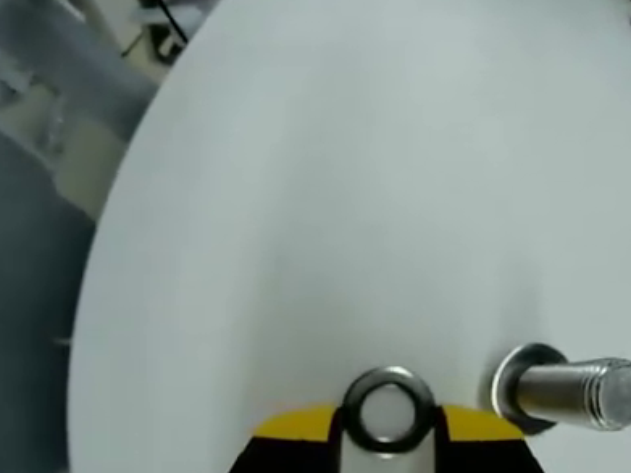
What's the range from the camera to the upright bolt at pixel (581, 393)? I'd say 55 mm.
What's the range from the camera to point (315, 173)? I'd say 161 mm.
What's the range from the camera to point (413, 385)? I'd say 115 mm.
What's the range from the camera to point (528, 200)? I'd say 136 mm.
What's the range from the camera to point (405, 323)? I'd say 127 mm.
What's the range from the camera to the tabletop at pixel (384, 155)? I'd say 158 mm.
